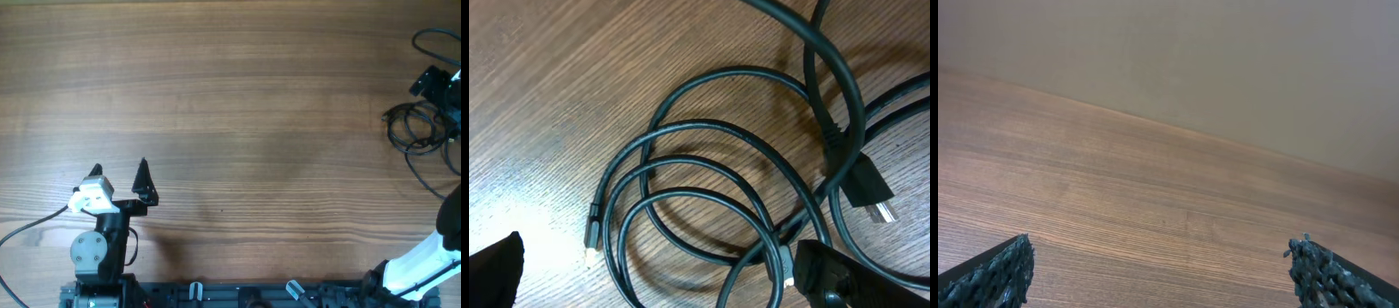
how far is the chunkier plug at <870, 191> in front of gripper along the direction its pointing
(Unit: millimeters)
40

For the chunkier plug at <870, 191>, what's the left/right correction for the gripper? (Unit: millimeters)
95 to the right

